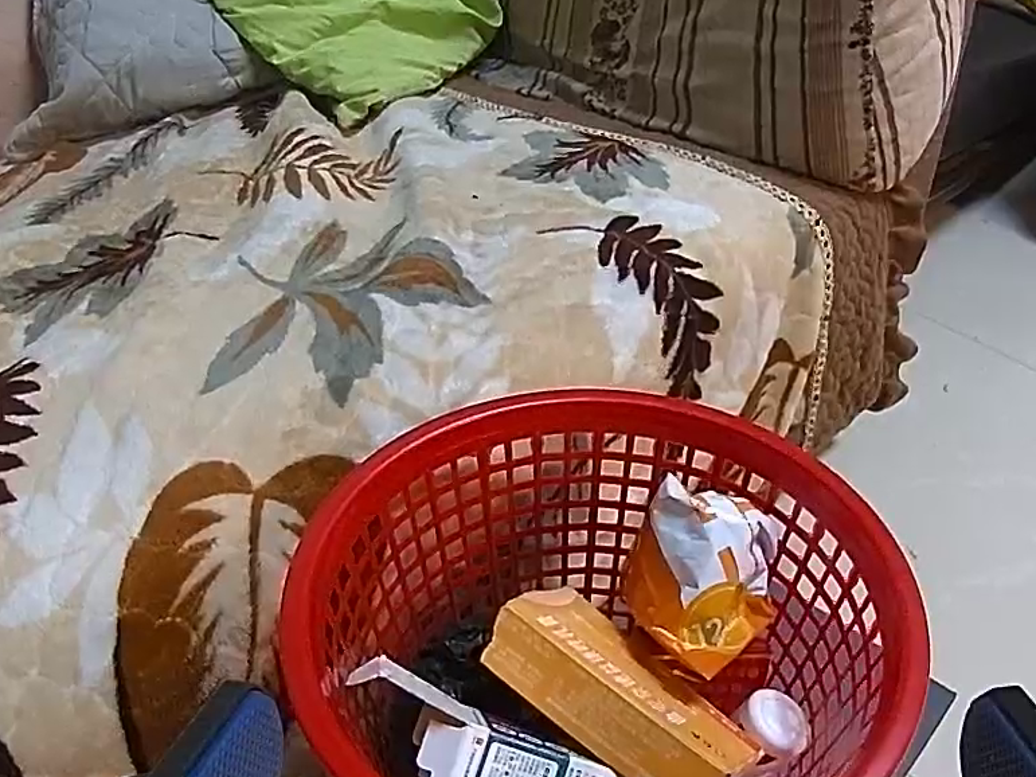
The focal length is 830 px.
A grasp on the orange-and-white plastic wrapper requires a jaw opening of about 6.0 centimetres.
Along the camera's viewing axis, the orange-and-white plastic wrapper is 29.8 centimetres out.
